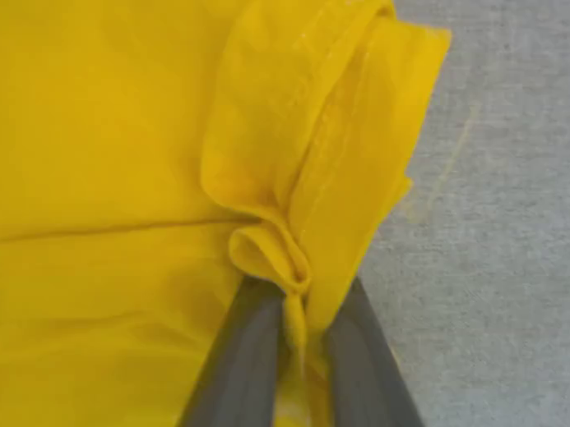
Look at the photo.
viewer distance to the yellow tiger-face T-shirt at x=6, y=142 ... 8.9 cm.
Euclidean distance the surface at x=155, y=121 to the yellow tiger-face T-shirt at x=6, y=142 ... 3.3 cm.
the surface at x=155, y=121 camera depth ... 9.2 cm.
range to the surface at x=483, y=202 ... 11.4 cm.
